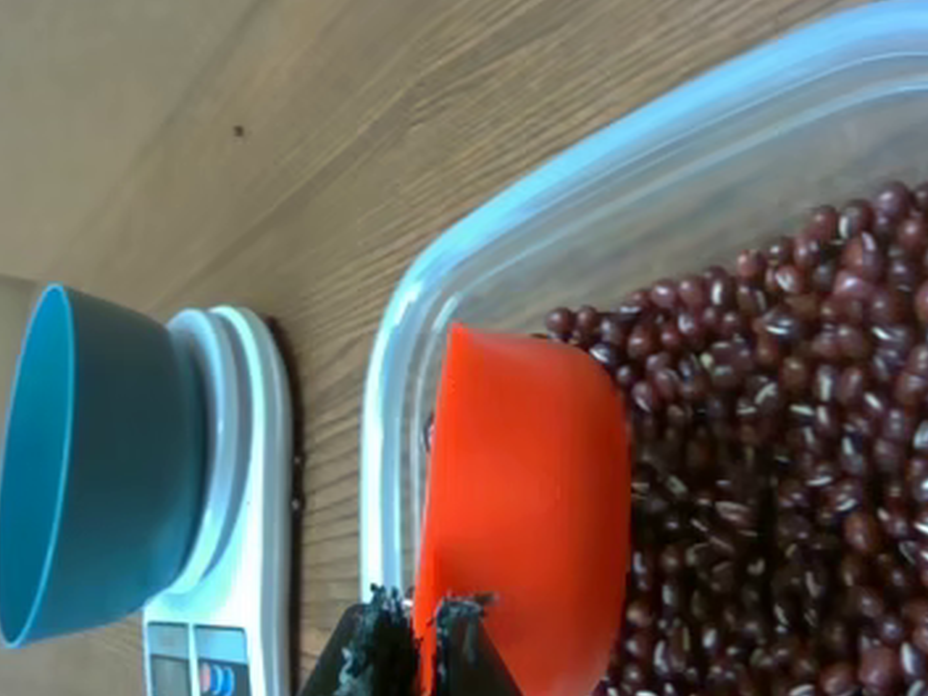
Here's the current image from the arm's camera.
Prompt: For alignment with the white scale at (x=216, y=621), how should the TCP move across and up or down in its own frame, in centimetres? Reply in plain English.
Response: The gripper should go 10.2 centimeters to the left and 20.9 centimeters down.

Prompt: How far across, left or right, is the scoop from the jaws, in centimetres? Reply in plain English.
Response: Maybe 1.2 centimeters to the right.

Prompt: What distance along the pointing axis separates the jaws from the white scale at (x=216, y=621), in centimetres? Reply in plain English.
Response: Looks like 23.0 centimeters.

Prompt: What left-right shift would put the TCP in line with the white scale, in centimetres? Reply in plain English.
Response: That's 10.2 centimeters to the left.

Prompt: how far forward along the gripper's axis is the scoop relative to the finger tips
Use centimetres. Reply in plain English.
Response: I'd say 2.4 centimeters.

